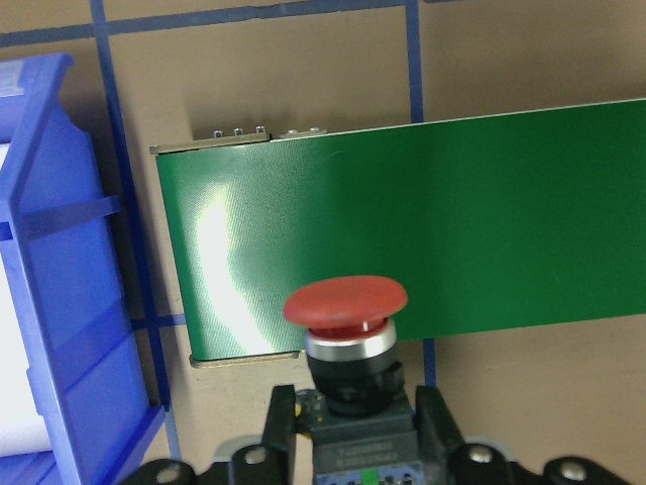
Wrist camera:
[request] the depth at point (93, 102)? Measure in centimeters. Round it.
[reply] Around 37 centimeters
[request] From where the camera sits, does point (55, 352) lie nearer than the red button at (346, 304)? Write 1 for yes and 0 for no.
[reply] 0
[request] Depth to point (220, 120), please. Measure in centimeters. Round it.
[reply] Around 37 centimeters
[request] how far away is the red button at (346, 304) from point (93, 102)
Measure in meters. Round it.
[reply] Around 0.33 meters
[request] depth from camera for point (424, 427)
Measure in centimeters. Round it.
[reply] Around 13 centimeters
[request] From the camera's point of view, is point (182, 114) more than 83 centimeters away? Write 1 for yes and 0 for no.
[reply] 0
